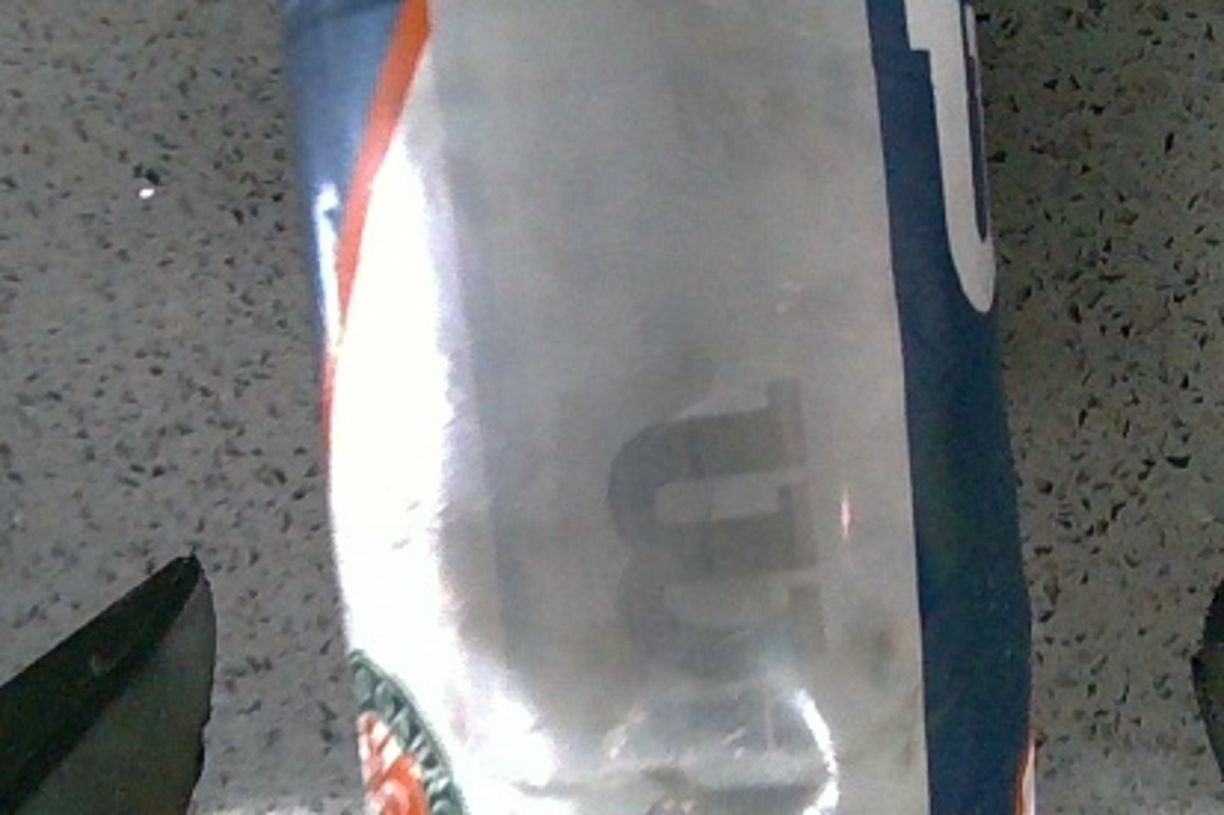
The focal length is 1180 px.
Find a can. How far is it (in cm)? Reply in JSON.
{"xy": [629, 22], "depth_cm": 9.7}
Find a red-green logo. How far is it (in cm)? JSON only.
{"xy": [419, 810], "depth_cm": 11.3}
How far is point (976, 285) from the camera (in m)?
0.110
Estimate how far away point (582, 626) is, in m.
0.102
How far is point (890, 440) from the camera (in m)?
0.102
